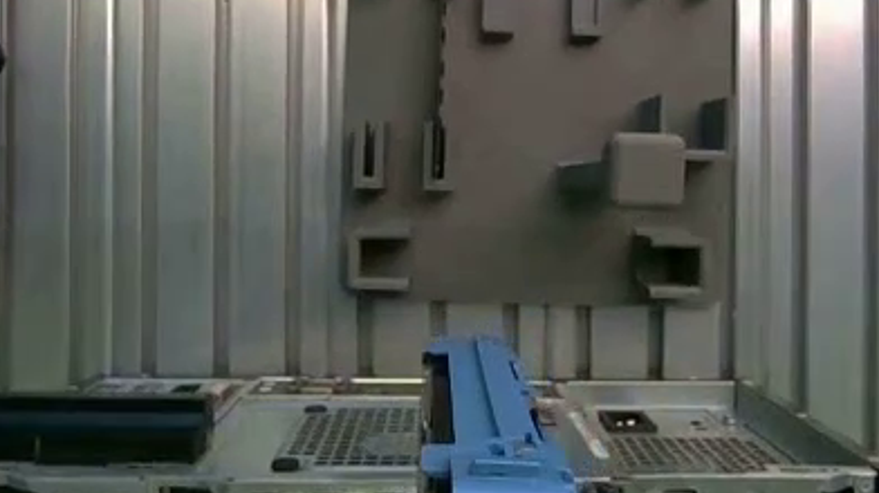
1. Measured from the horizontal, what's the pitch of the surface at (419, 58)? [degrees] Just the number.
1
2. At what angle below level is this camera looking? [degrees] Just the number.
86
